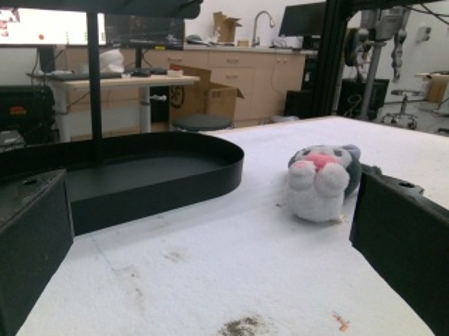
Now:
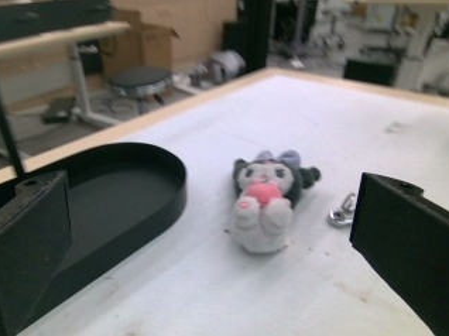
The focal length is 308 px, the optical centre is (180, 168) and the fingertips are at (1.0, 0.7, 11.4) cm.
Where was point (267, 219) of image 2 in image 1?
[323, 179]
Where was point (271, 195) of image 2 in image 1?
[328, 161]
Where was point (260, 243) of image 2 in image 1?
[313, 205]
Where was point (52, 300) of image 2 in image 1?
[104, 221]
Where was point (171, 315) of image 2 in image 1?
[216, 248]
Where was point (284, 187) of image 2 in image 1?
[342, 163]
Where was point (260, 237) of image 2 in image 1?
[313, 198]
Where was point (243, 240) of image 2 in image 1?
[295, 201]
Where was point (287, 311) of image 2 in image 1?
[337, 265]
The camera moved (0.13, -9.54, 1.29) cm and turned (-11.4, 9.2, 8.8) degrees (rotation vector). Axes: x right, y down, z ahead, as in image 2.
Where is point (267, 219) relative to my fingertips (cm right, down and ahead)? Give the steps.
In image 1: (323, 179)
Lens distortion: small
Corrected for the turn = (323, 179) rotated by (11.4, -9.2, -8.8) degrees = (264, 101)
Shift in y = 101 - 219 = -118 px
Pixels from centre = 101 - 168 = -67 px
Depth = (focal length * move down - pixels from centre * move ahead) / shift = (308 * (-9.54) - (-67) * 1.29) / (-118) = (-2938.32 - (-86.43)) / (-118) = -2851.89 / (-118) = 24.2 cm
Right of the camera = (x - centre x) * depth / focal length = (267 - 180) * 24.2 / 308 = 6.8 cm
Down from the camera = (y - centre y) * depth / focal length = (219 - 168) * 24.2 / 308 = 4.0 cm
Offset = (right, down, depth) - fingertips = (6.8, 4.0, 24.2) - (1.0, 0.7, 11.4) = (5.8, 3.3, 12.8) cm
Would closing now pinch that exact spot? no
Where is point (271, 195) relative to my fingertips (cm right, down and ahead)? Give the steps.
In image 1: (328, 161)
Lens distortion: small
Corrected for the turn = (328, 161) rotated by (11.4, -9.2, -8.8) degrees = (267, 83)
Shift in y = 83 - 195 = -112 px
Pixels from centre = 83 - 168 = -85 px
Depth = (focal length * move down - pixels from centre * move ahead) / shift = (308 * (-9.54) - (-85) * 1.29) / (-112) = (-2938.32 - (-109.65)) / (-112) = -2828.67 / (-112) = 25.3 cm
Right of the camera = (x - centre x) * depth / focal length = (271 - 180) * 25.3 / 308 = 7.5 cm
Down from the camera = (y - centre y) * depth / focal length = (195 - 168) * 25.3 / 308 = 2.2 cm
Offset = (right, down, depth) - fingertips = (7.5, 2.2, 25.3) - (1.0, 0.7, 11.4) = (6.5, 1.5, 13.9) cm
Would closing now pinch that exact spot? no
